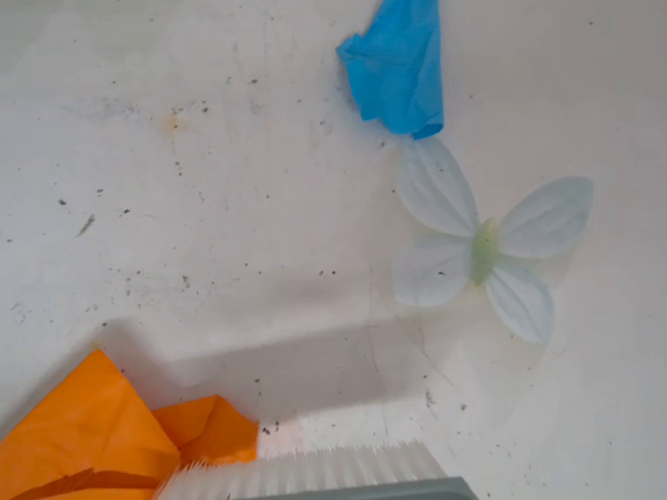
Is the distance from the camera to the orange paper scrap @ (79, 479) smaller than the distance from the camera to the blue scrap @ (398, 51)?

yes

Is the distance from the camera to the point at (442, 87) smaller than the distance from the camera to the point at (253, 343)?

no

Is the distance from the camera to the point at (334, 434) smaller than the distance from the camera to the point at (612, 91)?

yes

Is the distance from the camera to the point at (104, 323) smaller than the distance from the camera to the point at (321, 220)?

yes

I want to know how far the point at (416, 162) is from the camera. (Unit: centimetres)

The camera sees the point at (416, 162) at a depth of 23.5 centimetres.

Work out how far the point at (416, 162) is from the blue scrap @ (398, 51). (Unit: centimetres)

Going straight from the point at (416, 162) to the blue scrap @ (398, 51) covers 5.1 centimetres.

